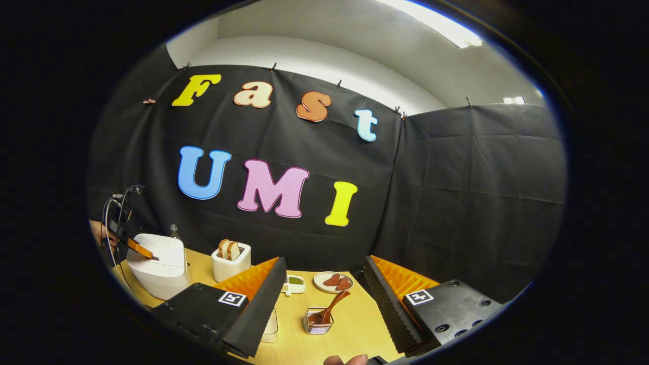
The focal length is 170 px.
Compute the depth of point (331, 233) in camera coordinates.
about 96.0cm

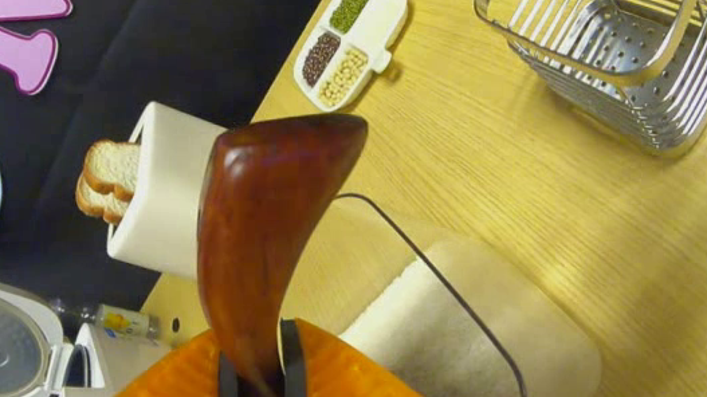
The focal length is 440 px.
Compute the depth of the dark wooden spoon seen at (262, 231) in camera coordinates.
about 8.3cm

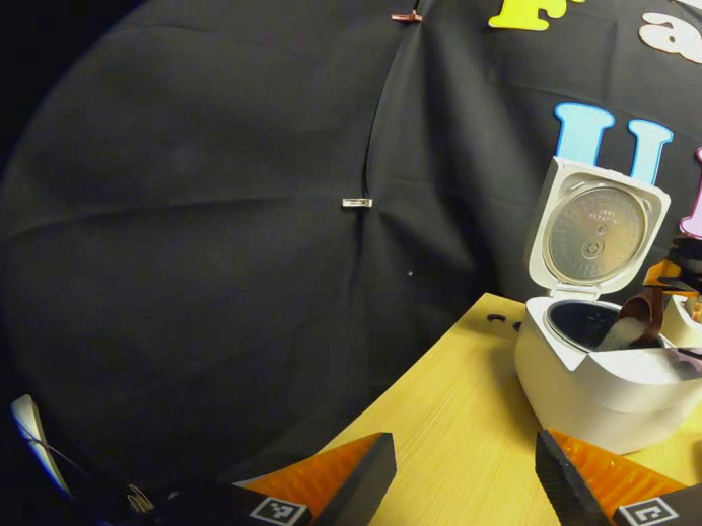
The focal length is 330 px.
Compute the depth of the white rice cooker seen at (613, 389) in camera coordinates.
about 21.4cm

